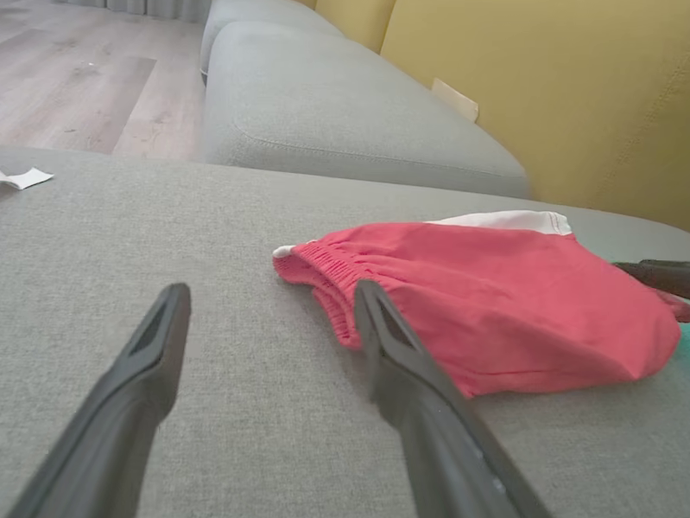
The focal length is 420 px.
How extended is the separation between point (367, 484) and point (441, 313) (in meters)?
0.089

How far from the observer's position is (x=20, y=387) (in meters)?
0.170

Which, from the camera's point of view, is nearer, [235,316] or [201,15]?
[235,316]

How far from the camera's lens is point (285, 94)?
0.740 meters

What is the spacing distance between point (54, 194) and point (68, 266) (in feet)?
0.322

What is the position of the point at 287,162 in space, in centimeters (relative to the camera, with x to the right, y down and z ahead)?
(-8.7, -14.6, 63.0)

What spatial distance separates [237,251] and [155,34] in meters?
2.996

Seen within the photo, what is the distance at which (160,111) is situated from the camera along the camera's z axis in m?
1.525

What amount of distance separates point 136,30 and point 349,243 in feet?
10.097

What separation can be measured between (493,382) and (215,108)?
729 millimetres

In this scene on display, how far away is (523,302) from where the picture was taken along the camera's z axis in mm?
311

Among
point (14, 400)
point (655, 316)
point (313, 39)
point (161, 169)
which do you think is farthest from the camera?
point (313, 39)

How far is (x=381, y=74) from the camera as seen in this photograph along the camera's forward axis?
1.061 meters

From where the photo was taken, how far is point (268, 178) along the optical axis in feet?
1.378

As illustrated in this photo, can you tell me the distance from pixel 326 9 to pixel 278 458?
2576 mm

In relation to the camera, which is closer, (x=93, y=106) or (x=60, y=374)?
(x=60, y=374)

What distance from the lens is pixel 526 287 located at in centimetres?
33.0

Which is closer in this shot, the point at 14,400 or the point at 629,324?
the point at 14,400

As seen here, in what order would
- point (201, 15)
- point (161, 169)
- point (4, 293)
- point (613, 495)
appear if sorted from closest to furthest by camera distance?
1. point (4, 293)
2. point (613, 495)
3. point (161, 169)
4. point (201, 15)

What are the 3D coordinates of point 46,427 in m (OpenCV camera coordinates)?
(-0.129, 0.074, 0.162)

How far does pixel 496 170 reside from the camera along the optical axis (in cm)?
76.7

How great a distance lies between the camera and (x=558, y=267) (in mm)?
356

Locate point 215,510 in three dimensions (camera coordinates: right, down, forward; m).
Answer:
(-0.052, 0.103, 0.164)
